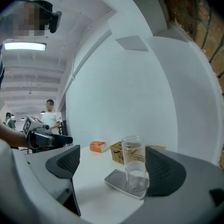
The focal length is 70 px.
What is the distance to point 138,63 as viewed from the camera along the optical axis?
15.76 inches

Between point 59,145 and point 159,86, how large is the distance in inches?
21.90

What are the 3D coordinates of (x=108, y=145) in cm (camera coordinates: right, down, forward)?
(-3.9, 34.3, 63.4)

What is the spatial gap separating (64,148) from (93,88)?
81.9 centimetres

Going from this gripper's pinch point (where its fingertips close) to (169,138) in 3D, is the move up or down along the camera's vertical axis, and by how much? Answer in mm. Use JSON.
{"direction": "down", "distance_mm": 93}

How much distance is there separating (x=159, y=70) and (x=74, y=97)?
1.450 m

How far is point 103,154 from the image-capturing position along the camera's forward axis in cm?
49.8

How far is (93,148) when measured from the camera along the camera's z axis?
1.898 feet

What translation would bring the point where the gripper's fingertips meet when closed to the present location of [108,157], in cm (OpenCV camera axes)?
(-1.9, 29.0, 33.2)

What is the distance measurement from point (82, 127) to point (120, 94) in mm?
865

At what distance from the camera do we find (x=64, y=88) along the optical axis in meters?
1.882

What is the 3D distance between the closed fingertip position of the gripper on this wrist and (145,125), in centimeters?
35.9

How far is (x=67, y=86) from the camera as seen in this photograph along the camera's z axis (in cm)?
162.9

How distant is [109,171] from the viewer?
0.290 metres

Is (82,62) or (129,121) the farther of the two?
(82,62)

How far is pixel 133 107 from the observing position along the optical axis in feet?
1.488

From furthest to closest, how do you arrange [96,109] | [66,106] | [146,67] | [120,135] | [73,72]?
[66,106]
[73,72]
[96,109]
[120,135]
[146,67]

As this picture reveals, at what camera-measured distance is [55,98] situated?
388.1 cm

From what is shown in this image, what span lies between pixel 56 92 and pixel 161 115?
540.9 centimetres

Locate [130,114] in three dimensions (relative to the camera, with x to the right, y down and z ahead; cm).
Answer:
(13.5, 2.1, 46.9)

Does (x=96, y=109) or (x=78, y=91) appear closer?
(x=96, y=109)

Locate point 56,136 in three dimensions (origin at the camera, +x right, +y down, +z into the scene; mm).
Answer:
(-218, 96, 205)

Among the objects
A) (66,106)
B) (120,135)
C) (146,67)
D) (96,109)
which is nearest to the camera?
(146,67)

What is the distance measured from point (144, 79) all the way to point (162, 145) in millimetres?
429

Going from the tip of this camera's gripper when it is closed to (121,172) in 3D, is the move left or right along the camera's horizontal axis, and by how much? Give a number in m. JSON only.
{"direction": "right", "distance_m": 0.053}

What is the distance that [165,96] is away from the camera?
12.01 inches

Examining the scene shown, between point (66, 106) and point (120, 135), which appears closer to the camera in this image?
point (120, 135)
